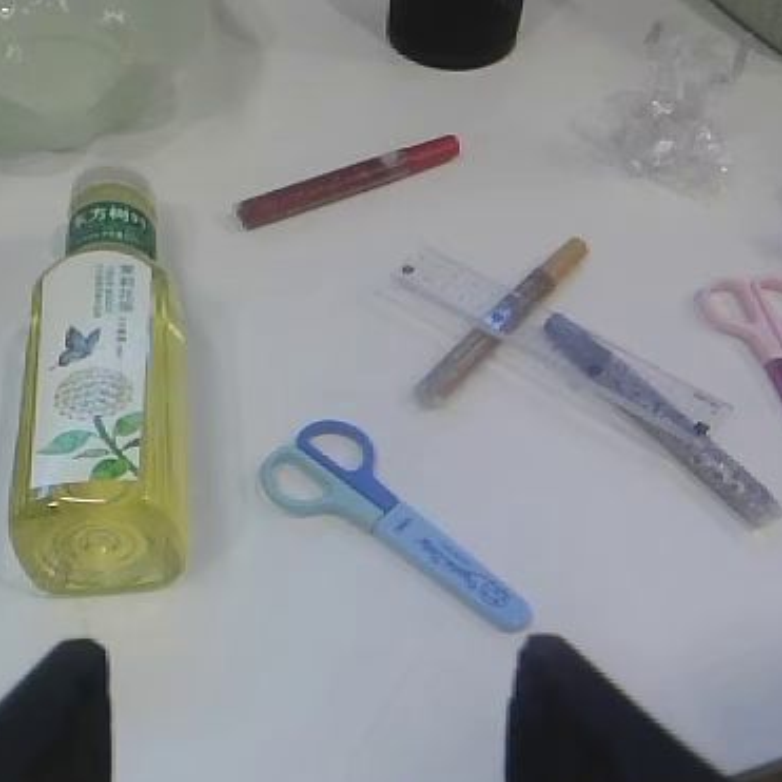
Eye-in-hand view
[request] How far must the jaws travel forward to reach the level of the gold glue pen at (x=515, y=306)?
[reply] roughly 376 mm
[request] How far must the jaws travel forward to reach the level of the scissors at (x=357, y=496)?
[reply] roughly 282 mm
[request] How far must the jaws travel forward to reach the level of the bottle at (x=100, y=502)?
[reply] roughly 217 mm
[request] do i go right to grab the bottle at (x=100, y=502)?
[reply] no
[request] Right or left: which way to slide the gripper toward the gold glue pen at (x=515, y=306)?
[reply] right
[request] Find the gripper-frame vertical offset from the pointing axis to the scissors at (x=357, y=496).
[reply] 101 mm down
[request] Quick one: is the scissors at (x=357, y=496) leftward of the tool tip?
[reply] no
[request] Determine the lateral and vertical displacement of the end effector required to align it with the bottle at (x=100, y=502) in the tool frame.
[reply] 68 mm left, 74 mm down
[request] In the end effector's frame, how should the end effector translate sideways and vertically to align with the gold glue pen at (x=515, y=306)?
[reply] 101 mm right, 45 mm down
